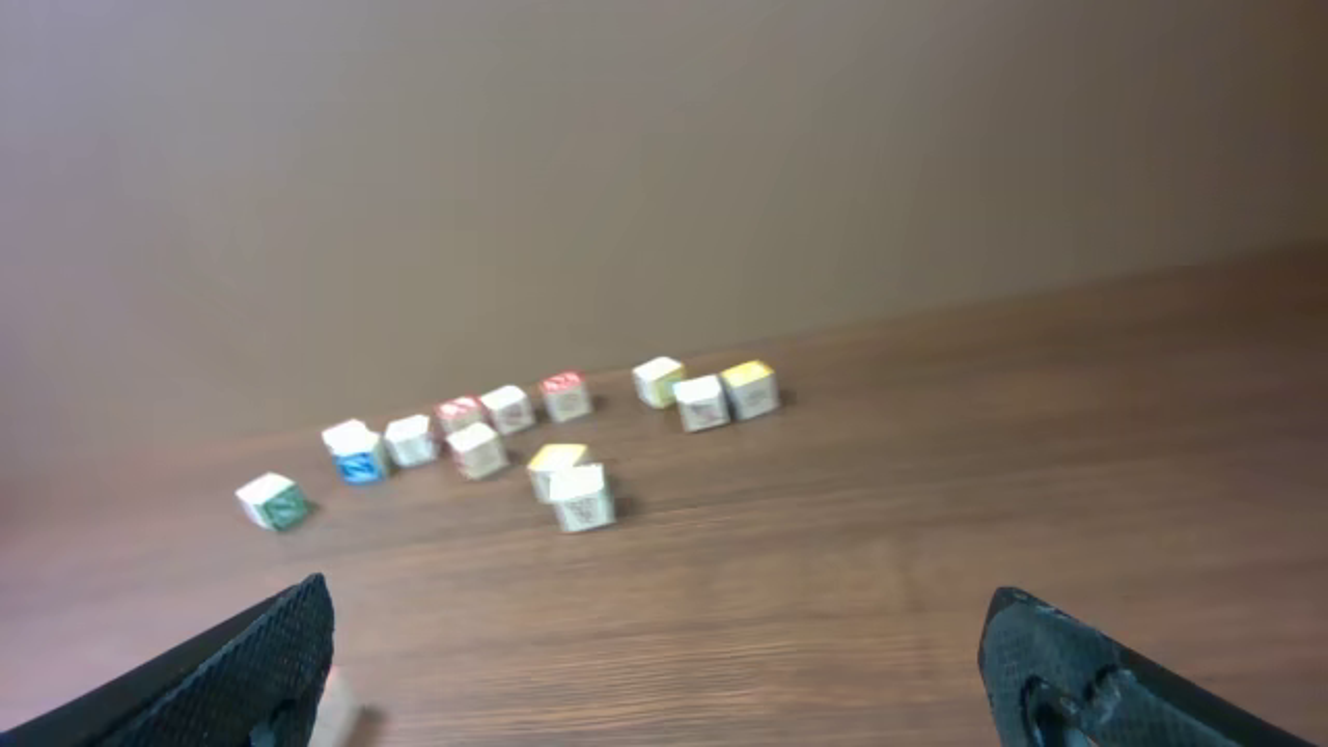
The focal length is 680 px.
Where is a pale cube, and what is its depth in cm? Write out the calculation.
Position in the image: (577, 486)
Opposite edges: (573, 467), (588, 527)
Apparent span = √((588 - 573)² + (527 - 467)²) = 62 px
Actual span ≈ 4.0 cm
Depth = focal length × actual span / apparent span = 680 × 4.0 / 62 = 43.9 cm
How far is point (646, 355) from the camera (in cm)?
64.6
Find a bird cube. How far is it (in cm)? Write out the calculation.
Position in the image: (274, 505)
Opposite edges: (261, 478), (286, 529)
Apparent span = √((286 - 261)² + (529 - 478)²) = 57 px
Actual span ≈ 4.5 cm
Depth = focal length × actual span / apparent span = 680 × 4.5 / 57 = 53.7 cm
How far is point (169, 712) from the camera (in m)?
0.06
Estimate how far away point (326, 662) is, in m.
0.09
